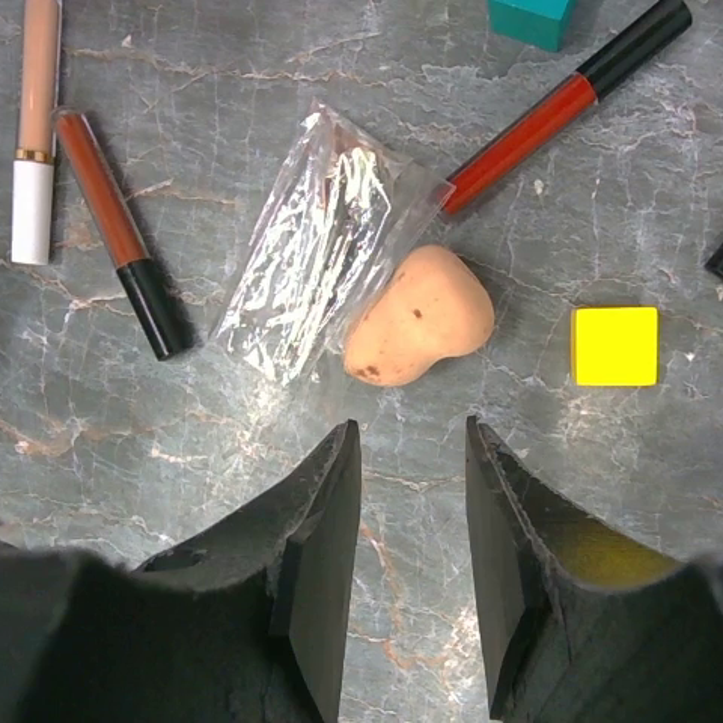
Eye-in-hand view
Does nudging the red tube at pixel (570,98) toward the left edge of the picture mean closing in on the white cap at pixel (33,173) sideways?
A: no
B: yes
B: yes
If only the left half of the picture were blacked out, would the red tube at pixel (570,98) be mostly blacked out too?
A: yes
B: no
B: no
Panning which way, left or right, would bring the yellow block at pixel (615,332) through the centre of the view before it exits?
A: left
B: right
B: right
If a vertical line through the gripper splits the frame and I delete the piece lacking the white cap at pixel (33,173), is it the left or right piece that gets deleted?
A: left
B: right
B: right
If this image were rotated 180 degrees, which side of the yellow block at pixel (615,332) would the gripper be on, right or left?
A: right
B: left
A: right
